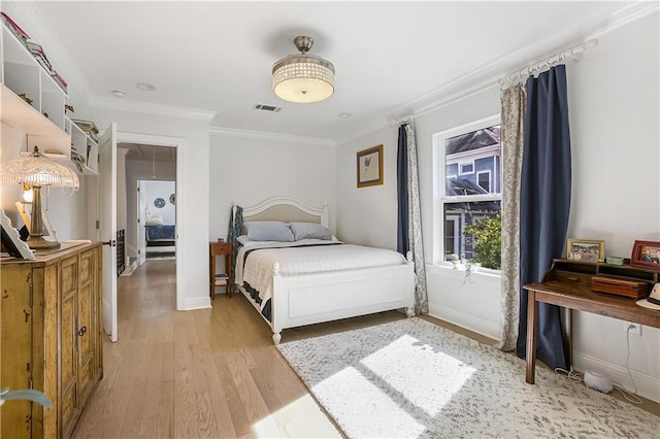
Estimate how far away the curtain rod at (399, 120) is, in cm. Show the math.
Opposite edges: (388, 119), (414, 118)
True span ~ 31.1 cm
Apparent span = sqrt((414 - 388)**2 + (119 - 118)**2) = 26 px
Focal length ~ 330 px
Distance = focal length * true span / apparent span = 330 * 31.1 / 26 = 394.7 cm
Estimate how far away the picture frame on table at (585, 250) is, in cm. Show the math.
Opposite edges: (566, 249), (605, 251)
True span ~ 26.2 cm
Apparent span = sqrt((605 - 566)**2 + (251 - 249)**2) = 39 px
Distance = focal length * true span / apparent span = 330 * 26.2 / 39 = 221.7 cm
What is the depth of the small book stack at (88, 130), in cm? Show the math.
Opposite edges: (70, 119), (97, 141)
True span ~ 32.0 cm
Apparent span = sqrt((97 - 70)**2 + (141 - 119)**2) = 35 px
Distance = focal length * true span / apparent span = 330 * 32.0 / 35 = 301.7 cm
